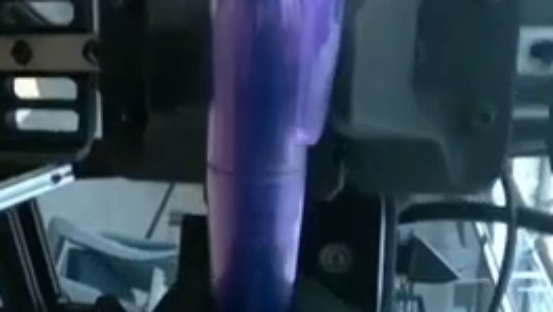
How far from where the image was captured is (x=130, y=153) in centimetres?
15.6

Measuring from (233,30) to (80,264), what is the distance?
188.2 cm

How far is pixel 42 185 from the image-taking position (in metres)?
0.673

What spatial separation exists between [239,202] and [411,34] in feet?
0.238

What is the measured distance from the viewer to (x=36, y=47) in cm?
17.1

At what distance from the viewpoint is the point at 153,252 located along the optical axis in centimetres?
181.8

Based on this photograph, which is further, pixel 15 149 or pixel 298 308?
pixel 15 149

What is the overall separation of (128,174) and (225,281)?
0.253 feet

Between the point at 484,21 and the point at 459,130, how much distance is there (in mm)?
22

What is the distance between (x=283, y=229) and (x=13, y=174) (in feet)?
2.214

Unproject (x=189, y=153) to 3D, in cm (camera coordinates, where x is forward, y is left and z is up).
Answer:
(14.7, 1.9, 0.0)

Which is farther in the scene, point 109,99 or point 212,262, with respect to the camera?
point 109,99

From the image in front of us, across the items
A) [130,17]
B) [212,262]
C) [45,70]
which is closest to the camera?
[212,262]

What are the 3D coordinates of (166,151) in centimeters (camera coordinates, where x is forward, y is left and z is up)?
(14.8, 2.5, 0.1)

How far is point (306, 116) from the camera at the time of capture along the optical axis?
3.14 inches

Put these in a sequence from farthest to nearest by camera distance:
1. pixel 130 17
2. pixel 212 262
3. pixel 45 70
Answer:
pixel 45 70
pixel 130 17
pixel 212 262

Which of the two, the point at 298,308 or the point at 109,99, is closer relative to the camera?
the point at 298,308

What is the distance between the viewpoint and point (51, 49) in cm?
17.1

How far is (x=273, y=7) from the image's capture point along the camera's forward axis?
7.2 cm

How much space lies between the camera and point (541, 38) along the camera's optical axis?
156 mm

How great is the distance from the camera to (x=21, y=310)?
2.551 feet

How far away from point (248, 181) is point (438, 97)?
0.076m

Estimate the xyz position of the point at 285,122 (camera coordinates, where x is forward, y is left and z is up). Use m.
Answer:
(0.078, -0.001, 0.004)
